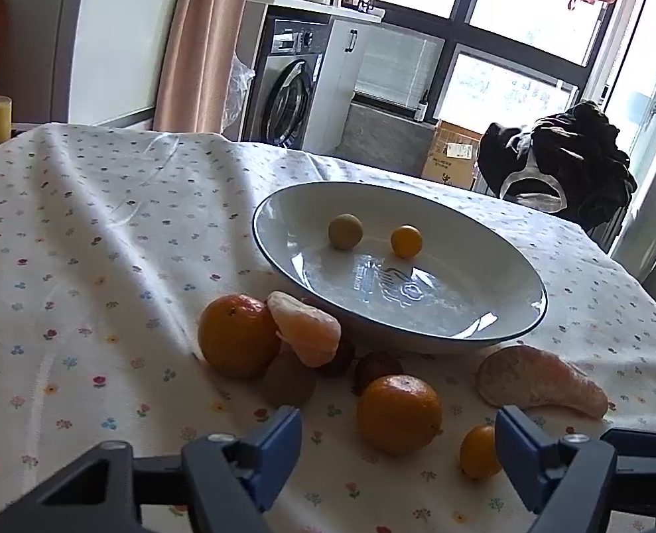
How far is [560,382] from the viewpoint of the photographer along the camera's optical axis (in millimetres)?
272

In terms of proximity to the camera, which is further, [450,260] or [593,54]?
[593,54]

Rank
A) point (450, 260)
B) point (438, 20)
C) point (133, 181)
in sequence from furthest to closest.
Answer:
point (438, 20)
point (133, 181)
point (450, 260)

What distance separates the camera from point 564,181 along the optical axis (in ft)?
3.892

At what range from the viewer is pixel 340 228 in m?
0.374

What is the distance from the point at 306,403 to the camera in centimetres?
23.8

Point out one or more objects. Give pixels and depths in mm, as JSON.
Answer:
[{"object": "whole mandarin", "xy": [400, 415], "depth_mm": 209}, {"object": "large curved peeled segment", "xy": [542, 382], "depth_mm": 271}, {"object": "small kumquat", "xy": [481, 451], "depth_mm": 213}, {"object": "peeled citrus chunk", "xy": [305, 329], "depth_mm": 208}]

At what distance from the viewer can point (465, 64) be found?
2669 millimetres

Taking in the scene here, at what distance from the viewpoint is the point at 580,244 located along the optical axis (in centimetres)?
54.9

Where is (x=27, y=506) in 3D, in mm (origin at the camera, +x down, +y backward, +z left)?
(39, -65, 53)

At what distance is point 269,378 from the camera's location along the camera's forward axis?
236 millimetres

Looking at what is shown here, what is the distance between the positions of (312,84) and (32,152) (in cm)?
184.4

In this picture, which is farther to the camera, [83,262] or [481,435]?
[83,262]

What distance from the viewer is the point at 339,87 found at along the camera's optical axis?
8.366ft

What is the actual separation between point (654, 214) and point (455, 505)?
132.4 centimetres

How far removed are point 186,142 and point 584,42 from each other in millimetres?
2627

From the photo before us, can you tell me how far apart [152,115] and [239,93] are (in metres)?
0.399

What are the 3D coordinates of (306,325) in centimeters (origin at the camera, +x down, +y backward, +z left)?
(2.5, -20.8, 0.9)
